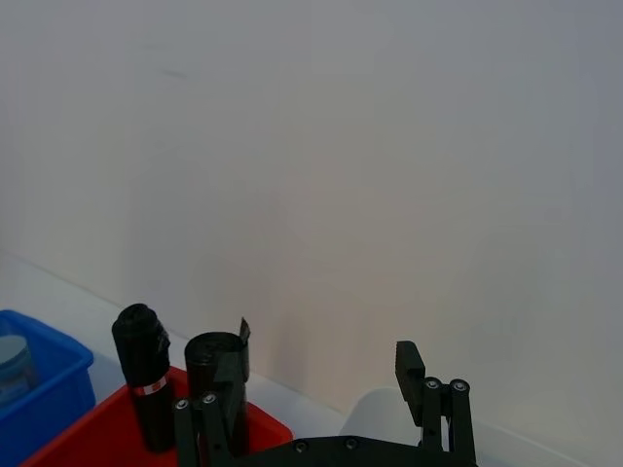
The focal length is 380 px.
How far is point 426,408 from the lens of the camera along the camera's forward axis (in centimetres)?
12.7

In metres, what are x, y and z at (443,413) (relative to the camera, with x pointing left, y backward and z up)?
(-0.046, -0.131, -0.062)

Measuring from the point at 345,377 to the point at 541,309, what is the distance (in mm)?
215

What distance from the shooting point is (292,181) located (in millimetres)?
353

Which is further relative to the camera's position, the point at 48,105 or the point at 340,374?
the point at 48,105

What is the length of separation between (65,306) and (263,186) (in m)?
0.44

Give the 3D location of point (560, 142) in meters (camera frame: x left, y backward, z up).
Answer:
(-0.159, -0.240, 0.058)

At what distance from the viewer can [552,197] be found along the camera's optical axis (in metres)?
0.25

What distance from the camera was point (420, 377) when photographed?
14.4cm

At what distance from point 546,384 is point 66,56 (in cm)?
59.2

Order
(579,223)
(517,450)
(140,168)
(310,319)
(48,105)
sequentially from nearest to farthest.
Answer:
(579,223)
(517,450)
(310,319)
(140,168)
(48,105)

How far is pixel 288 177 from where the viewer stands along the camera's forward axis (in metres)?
0.35

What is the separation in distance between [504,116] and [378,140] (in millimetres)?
89

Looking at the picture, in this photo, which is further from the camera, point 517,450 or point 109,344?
point 109,344

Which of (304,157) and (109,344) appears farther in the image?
(109,344)

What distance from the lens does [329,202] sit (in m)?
0.34

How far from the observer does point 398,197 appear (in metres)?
0.31

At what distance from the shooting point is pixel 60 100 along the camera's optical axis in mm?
477

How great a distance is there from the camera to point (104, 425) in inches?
13.88

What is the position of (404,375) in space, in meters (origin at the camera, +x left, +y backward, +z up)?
(-0.037, -0.148, -0.055)

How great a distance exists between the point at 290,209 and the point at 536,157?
206mm

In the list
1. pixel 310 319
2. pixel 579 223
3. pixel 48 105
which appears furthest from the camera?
pixel 48 105

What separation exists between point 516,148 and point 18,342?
0.50 m
